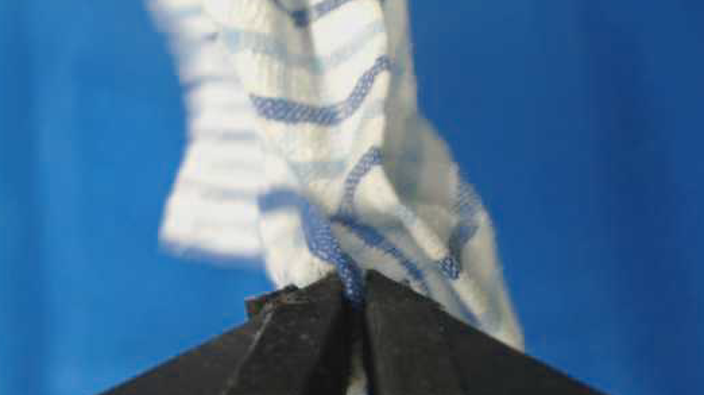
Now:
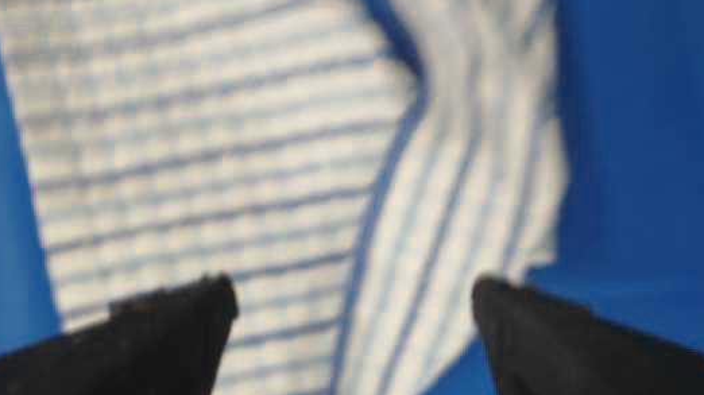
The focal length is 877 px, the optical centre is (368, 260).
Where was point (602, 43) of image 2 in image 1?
[486, 148]
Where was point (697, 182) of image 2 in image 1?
[570, 262]
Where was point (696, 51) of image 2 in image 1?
[566, 154]
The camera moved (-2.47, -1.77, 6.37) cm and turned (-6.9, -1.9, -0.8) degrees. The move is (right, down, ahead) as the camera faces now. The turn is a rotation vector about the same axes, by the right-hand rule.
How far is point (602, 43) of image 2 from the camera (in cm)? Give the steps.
Match in image 1: (486, 148)
Lens distortion: small
With the camera's turn undone = (486, 148) rotated by (6.9, 1.9, 0.8) degrees = (521, 40)
Shift in x = 521 - 602 = -81 px
Pixels from centre = 521 - 368 = 153 px
Depth = (focal length * move right - pixels from centre * move ahead) / shift = (877 * (-2.47) - 153 * 6.37) / (-81) = (-2166.19 - 974.61) / (-81) = -3140.8 / (-81) = 38.8 cm
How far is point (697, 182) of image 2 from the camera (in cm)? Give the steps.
Match in image 1: (570, 262)
Lens distortion: small
With the camera's turn undone = (570, 262) rotated by (6.9, 1.9, 0.8) degrees = (603, 159)
Shift in x = 603 - 697 = -94 px
Pixels from centre = 603 - 368 = 235 px
Depth = (focal length * move right - pixels from centre * move ahead) / shift = (877 * (-2.47) - 235 * 6.37) / (-94) = (-2166.19 - 1496.95) / (-94) = -3663.14 / (-94) = 39.0 cm
